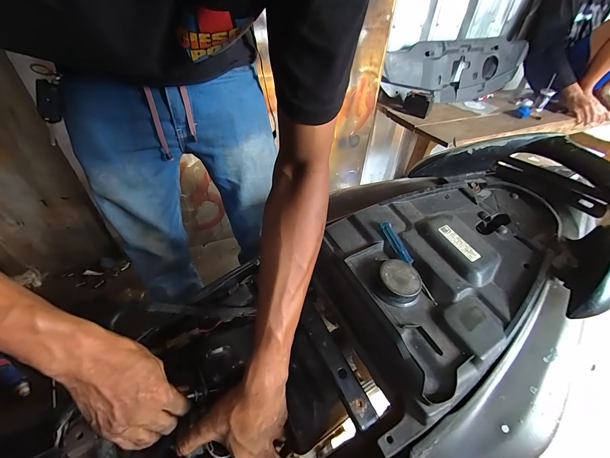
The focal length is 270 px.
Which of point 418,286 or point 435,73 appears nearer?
point 418,286

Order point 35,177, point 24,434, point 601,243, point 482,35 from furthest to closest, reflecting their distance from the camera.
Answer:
1. point 482,35
2. point 35,177
3. point 24,434
4. point 601,243

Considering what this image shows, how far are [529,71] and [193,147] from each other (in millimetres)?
2054

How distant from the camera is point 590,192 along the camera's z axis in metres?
0.399

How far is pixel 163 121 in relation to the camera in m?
0.497

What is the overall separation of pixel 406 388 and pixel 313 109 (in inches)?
12.49

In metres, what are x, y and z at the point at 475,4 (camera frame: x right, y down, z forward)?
(0.790, -1.040, 1.261)

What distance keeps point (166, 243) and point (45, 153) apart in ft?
2.281

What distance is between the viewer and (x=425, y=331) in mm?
327

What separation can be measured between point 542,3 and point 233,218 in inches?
76.49

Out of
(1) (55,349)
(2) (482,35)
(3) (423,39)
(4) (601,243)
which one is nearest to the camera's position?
(1) (55,349)

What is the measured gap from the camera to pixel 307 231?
31.8cm

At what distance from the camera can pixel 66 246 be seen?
1.121 m

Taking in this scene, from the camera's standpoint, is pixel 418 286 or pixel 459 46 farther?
pixel 459 46

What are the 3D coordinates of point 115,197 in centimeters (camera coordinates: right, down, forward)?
(-35.9, -6.0, 51.7)

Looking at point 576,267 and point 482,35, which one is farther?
point 482,35

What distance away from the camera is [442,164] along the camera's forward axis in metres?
0.470

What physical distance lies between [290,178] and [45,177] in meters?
1.068

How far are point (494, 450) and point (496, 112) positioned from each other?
5.024ft

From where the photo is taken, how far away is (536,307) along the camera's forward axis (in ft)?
1.141

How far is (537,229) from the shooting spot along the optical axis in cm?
40.4

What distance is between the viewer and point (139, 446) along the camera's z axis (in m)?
0.310

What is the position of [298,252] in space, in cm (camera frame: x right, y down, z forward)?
(-0.8, 2.7, 31.6)
